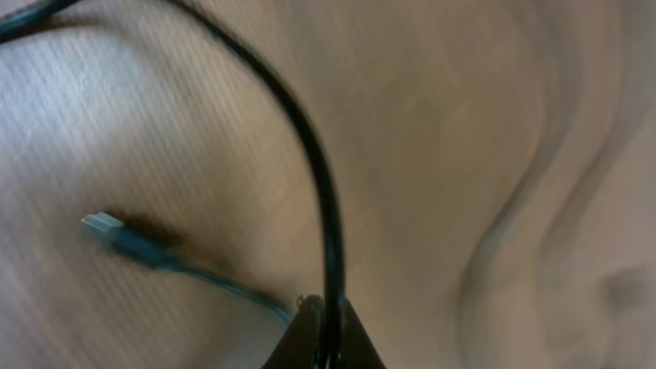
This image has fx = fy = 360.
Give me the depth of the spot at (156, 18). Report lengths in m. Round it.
around 0.10 m
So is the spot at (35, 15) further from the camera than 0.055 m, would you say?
yes
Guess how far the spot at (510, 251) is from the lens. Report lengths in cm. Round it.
around 20 cm
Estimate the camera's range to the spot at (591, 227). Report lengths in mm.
around 240 mm
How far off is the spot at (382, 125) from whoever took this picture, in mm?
around 145 mm
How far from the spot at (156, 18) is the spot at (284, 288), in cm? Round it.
around 10 cm
